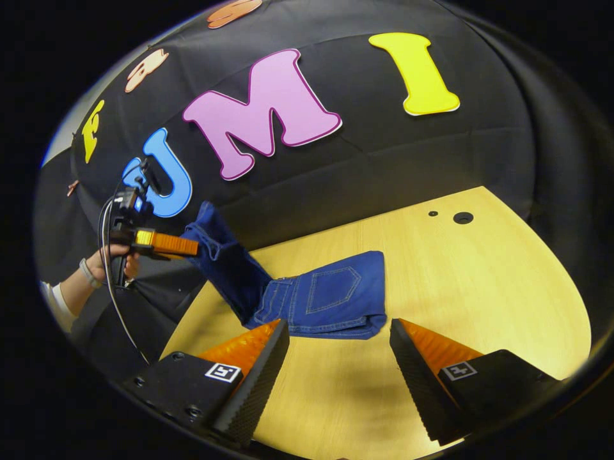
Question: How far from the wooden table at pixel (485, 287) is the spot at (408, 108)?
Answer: Roughly 465 millimetres.

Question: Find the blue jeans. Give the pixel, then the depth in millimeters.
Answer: (319, 296), 390 millimetres

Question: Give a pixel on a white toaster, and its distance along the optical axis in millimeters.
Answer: White toaster not found.

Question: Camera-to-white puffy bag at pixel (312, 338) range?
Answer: Not in this picture.

